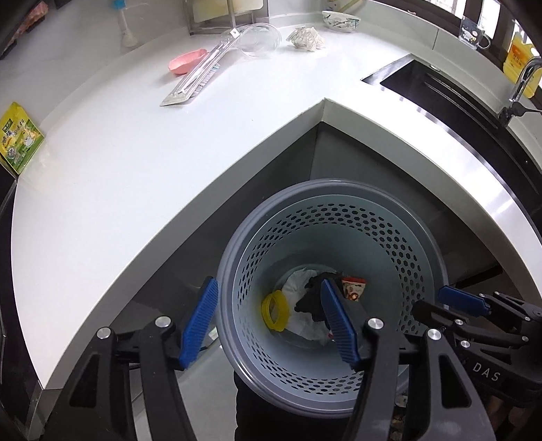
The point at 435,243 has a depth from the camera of 202 millimetres.
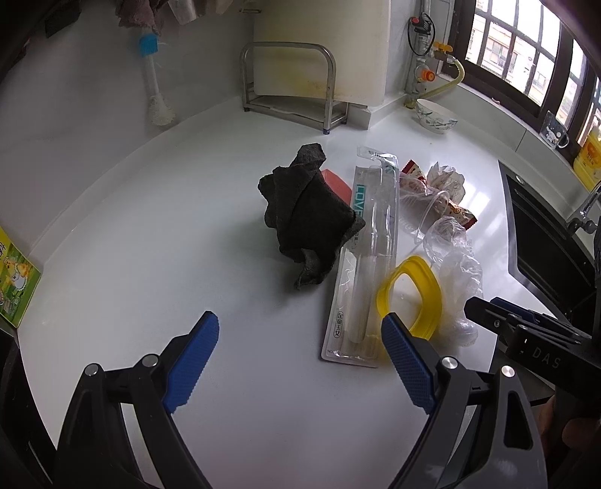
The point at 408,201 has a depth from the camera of 276 millimetres.
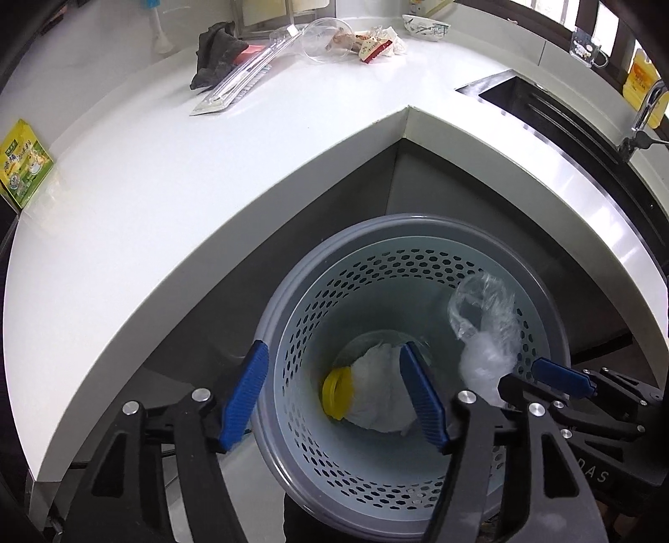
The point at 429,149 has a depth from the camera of 201 millimetres.
